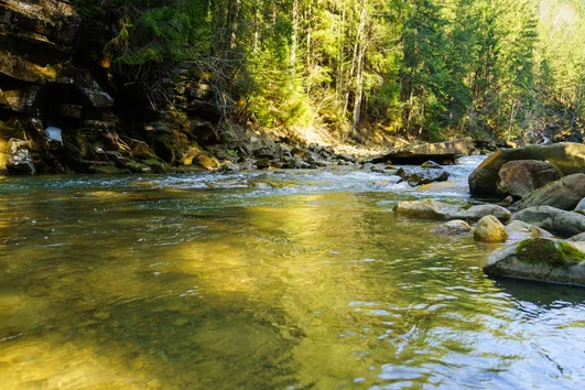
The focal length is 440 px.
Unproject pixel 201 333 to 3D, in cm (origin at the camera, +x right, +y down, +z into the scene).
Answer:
(-49, 74, 234)

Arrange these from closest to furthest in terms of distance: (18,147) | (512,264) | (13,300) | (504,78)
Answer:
1. (13,300)
2. (512,264)
3. (18,147)
4. (504,78)

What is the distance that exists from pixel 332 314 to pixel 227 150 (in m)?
17.3

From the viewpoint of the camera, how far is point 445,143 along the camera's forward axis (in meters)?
20.2

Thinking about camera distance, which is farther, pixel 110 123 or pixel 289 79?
pixel 289 79

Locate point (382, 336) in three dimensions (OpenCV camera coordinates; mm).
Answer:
(482, 757, 2361)

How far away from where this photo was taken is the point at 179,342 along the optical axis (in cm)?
222

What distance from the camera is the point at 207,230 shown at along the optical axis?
5319mm

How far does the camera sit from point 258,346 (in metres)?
2.20

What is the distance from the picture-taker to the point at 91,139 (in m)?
14.2

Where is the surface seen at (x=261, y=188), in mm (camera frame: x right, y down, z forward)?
(-736, -142, 10463)

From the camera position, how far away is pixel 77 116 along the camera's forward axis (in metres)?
14.2

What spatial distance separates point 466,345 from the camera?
2280mm

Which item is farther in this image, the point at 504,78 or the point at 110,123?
the point at 504,78

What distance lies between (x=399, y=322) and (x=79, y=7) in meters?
15.8

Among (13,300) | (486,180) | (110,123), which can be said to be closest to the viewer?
(13,300)

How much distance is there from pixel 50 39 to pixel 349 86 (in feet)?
78.6

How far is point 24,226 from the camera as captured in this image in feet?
17.2

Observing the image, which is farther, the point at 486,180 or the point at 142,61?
the point at 142,61

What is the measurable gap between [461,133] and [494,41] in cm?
1037

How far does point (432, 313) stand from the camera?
272 centimetres

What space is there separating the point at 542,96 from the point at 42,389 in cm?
6850

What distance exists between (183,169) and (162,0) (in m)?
6.19
